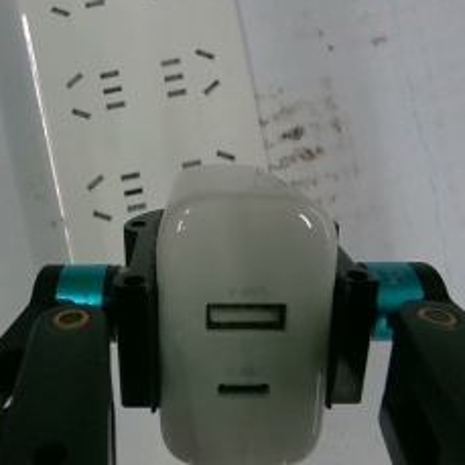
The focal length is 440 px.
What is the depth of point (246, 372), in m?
0.079
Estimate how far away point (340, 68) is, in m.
0.207
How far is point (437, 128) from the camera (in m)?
0.209
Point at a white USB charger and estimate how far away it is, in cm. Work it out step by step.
Position in the image: (244, 321)
Opposite edges: (159, 315), (329, 315)
Span in the image = 329 - 159 = 170 px
Physical span ~ 3.0 cm
Depth = focal length * physical span / span in the image = 440 * 3.0 / 170 = 7.8 cm
